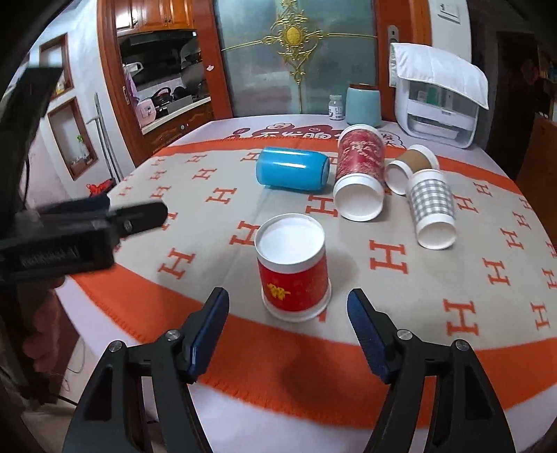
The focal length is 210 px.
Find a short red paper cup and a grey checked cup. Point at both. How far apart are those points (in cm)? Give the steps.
Short red paper cup: pixel (294, 267), depth ~ 14.7 cm
Grey checked cup: pixel (431, 209), depth ~ 20.4 cm
Difference across the image ~ 17.0 cm
Depth difference = 20.4 - 14.7 = 5.7 cm
Distance = sqrt(difference across the image**2 + depth difference**2) = sqrt(17.0**2 + 5.7**2) = 17.9 cm
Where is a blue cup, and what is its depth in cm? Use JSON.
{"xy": [292, 169], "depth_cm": 30.2}
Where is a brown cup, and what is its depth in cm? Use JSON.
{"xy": [410, 167], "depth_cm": 27.4}
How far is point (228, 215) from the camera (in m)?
0.314
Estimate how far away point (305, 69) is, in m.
0.616
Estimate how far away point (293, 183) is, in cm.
31.3
